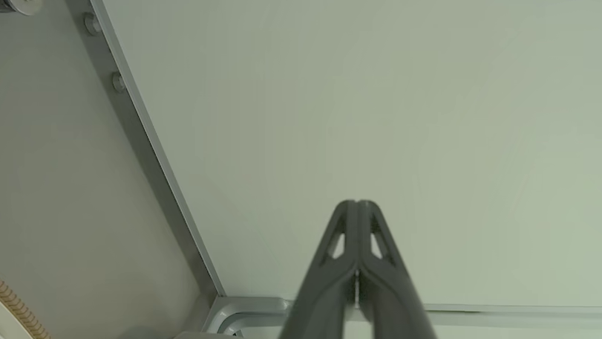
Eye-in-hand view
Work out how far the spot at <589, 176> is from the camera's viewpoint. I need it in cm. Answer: The camera is 53.9 cm from the spot at <589, 176>.
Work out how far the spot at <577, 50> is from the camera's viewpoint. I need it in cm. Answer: The camera is 45.5 cm from the spot at <577, 50>.
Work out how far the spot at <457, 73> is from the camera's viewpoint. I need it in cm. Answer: The camera is 51.7 cm from the spot at <457, 73>.
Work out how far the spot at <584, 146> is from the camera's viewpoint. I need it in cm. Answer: The camera is 51.6 cm from the spot at <584, 146>.
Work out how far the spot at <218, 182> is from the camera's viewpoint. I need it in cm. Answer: The camera is 71.9 cm from the spot at <218, 182>.
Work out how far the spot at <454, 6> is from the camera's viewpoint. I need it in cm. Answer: The camera is 47.5 cm from the spot at <454, 6>.
